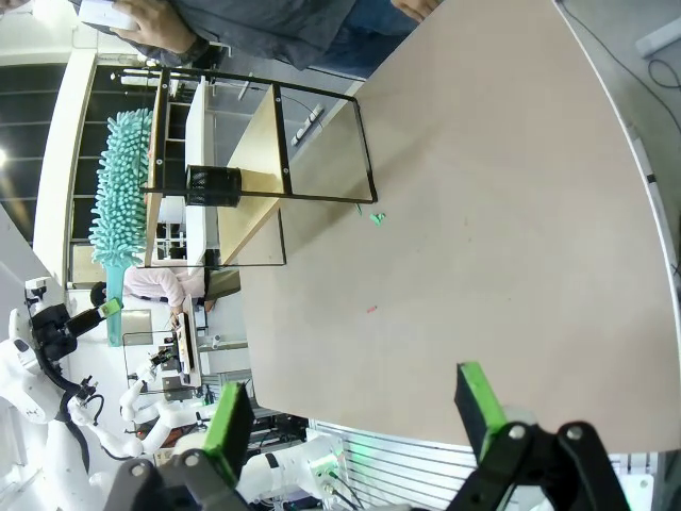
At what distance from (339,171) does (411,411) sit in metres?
0.442

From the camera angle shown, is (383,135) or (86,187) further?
(86,187)

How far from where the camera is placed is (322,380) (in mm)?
790

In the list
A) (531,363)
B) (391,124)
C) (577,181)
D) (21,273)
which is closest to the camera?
(577,181)

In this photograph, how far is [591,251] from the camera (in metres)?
0.313

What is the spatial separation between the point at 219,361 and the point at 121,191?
3368 mm

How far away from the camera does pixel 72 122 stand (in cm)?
535.9

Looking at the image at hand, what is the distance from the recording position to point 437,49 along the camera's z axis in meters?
0.468

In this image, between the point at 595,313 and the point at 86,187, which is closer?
the point at 595,313

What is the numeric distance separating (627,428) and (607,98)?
318 millimetres

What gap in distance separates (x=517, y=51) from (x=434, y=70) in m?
0.141

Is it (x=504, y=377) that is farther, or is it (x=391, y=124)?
(x=391, y=124)

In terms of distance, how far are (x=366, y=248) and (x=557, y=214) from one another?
0.346 meters

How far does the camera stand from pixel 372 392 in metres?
0.633

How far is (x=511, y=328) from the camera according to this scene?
398 mm

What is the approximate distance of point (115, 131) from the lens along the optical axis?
604 millimetres

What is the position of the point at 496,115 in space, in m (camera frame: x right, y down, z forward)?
(0.182, -0.174, 0.399)

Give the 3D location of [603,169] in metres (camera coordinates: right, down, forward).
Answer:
(0.250, -0.089, 0.295)

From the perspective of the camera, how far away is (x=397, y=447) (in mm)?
799

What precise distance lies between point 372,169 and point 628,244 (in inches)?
16.62

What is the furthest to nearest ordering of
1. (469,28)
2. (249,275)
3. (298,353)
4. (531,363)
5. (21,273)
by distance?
(21,273), (249,275), (298,353), (469,28), (531,363)

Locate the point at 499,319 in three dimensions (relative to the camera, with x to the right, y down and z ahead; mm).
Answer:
(183, 65, 413)

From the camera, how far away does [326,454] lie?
1007 mm
